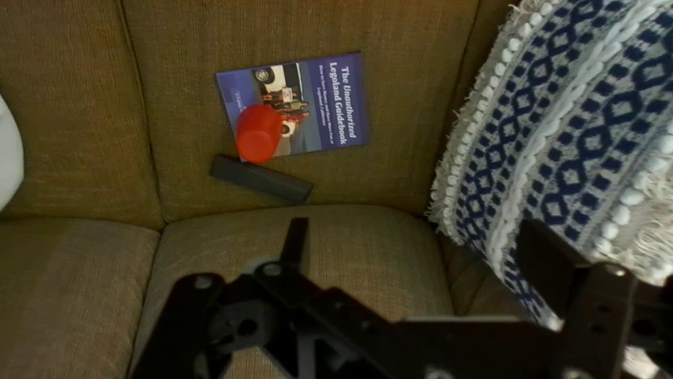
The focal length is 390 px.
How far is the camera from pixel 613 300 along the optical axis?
0.094 meters

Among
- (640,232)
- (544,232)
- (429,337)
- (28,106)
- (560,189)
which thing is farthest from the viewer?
(28,106)

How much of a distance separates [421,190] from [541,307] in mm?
320

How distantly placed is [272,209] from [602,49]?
0.550 metres

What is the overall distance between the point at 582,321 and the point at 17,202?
2.810 ft

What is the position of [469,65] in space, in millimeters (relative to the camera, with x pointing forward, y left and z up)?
(638, -215, 208)

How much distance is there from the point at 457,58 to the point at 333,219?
0.345 meters

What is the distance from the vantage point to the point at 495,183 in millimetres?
552

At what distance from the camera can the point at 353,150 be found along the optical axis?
27.31 inches

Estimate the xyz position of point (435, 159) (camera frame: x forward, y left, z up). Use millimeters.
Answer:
(721, -178, 59)

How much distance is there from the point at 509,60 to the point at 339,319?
561 millimetres

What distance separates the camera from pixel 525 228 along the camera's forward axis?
155 millimetres

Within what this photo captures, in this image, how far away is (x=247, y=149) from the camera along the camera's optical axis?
0.582 meters

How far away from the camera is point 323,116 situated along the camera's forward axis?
0.650 m

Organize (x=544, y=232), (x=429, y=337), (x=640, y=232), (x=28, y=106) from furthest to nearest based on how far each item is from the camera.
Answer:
(x=28, y=106) > (x=640, y=232) > (x=544, y=232) > (x=429, y=337)

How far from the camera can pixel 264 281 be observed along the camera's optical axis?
109 mm

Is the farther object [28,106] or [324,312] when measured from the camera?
[28,106]

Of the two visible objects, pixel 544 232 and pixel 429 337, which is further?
pixel 544 232

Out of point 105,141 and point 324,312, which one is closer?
point 324,312

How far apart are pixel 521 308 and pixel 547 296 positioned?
58.0cm

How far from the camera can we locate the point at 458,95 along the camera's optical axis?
2.170 ft

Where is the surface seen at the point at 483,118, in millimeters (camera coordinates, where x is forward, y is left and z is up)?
(578, -216, 108)

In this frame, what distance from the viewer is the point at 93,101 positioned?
1.984 ft
